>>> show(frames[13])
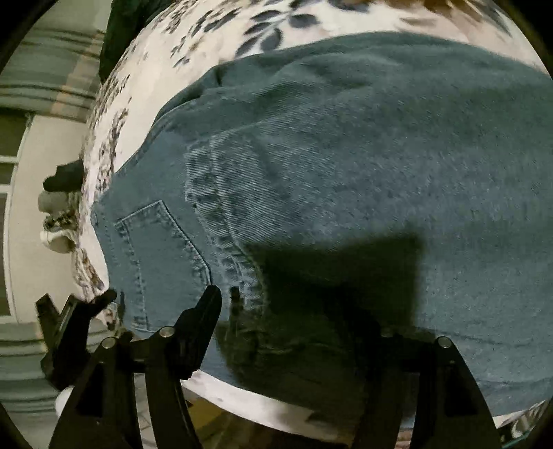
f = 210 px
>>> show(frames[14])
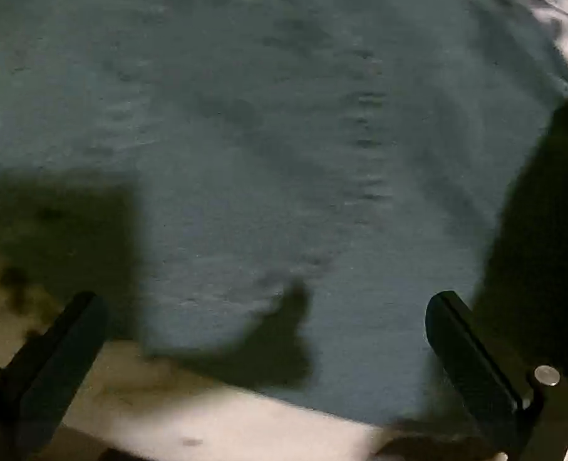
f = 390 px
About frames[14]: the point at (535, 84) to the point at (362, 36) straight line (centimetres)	12
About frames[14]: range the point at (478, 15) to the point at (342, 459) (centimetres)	25
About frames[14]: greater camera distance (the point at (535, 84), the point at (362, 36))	point at (535, 84)
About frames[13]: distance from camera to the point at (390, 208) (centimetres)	7
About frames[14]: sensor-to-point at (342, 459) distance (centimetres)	17
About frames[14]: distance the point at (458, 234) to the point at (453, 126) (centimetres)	5
